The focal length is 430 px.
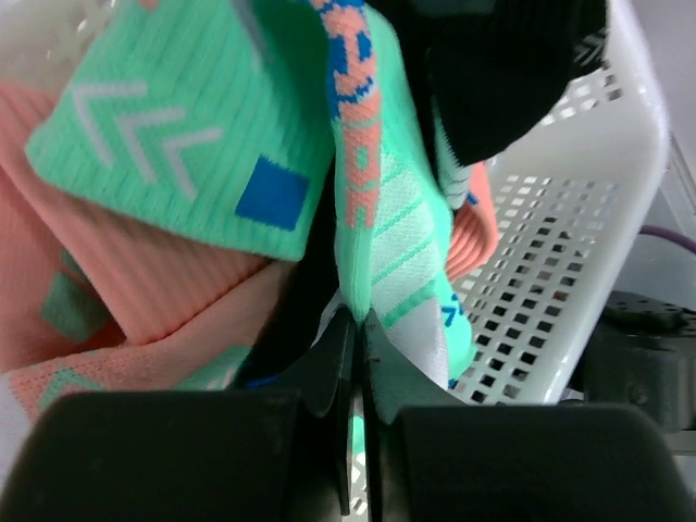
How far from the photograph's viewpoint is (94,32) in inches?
4.65

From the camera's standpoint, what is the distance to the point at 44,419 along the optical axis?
34mm

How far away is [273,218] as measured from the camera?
110mm

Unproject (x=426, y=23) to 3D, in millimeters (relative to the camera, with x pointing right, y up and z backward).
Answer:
(26, 85, -151)

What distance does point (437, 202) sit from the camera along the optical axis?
0.164 m

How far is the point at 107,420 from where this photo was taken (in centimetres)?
3.4

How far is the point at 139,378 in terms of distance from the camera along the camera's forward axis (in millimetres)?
104

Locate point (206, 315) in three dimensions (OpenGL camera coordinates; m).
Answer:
(-0.040, -0.015, -0.114)

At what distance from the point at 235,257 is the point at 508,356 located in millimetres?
178

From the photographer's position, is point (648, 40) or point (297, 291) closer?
point (297, 291)

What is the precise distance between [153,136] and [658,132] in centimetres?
28.9

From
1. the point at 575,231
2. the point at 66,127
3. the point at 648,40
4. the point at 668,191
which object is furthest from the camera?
the point at 668,191

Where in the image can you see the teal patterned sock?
(381, 219)

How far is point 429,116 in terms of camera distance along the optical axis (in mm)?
157

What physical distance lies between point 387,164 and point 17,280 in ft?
0.353

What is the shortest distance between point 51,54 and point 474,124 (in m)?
0.125

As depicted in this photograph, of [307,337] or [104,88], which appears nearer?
[104,88]

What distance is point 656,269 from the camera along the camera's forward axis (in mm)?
482
